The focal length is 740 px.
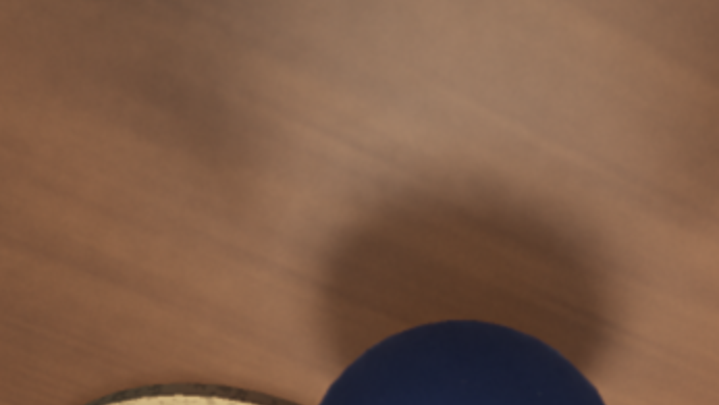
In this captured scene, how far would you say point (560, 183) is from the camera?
13.5 centimetres

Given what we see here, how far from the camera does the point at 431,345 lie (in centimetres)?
12.8

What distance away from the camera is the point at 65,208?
153mm

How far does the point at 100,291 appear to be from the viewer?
16.4cm

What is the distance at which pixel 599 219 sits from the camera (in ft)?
0.452

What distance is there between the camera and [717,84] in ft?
0.393

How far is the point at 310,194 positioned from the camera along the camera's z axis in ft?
0.470

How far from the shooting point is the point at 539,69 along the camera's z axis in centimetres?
12.3

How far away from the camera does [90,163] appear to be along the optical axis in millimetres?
146
